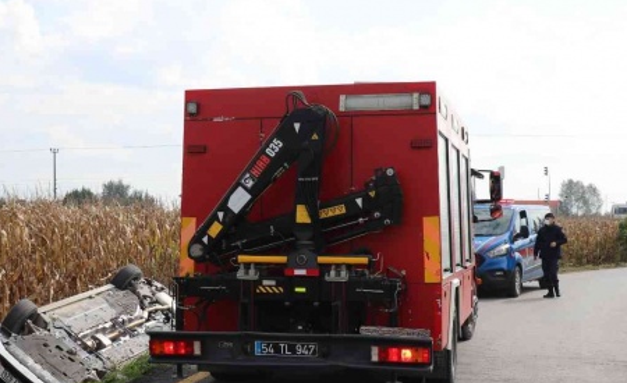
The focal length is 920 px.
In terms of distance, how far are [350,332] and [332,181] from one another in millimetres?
1234

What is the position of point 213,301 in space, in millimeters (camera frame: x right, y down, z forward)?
(-820, 906, 7494)

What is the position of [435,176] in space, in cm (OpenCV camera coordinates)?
(97, -12, 740)

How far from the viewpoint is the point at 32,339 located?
27.7ft

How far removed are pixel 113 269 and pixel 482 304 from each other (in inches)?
277

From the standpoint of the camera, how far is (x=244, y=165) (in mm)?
7674

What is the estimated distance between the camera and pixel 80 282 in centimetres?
1224

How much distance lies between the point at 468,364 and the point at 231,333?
3523 millimetres

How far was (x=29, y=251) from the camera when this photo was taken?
10.9 meters

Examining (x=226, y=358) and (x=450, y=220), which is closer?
(x=226, y=358)

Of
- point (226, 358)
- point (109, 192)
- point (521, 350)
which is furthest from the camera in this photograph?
point (109, 192)

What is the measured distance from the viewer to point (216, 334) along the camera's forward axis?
7.15 meters

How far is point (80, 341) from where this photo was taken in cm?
913

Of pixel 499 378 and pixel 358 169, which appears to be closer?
pixel 358 169

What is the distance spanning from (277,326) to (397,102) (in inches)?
83.1

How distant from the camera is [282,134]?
7.37 m

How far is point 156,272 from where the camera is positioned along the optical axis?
1481 cm

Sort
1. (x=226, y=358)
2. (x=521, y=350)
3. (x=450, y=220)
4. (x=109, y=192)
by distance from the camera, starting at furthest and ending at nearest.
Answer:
(x=109, y=192) → (x=521, y=350) → (x=450, y=220) → (x=226, y=358)

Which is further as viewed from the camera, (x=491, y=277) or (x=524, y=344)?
(x=491, y=277)

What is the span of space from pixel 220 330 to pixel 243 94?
1990 mm

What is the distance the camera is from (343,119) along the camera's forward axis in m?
7.50

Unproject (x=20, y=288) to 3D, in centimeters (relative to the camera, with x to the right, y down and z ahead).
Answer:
(-348, 116, 1068)

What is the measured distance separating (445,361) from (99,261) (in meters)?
6.52
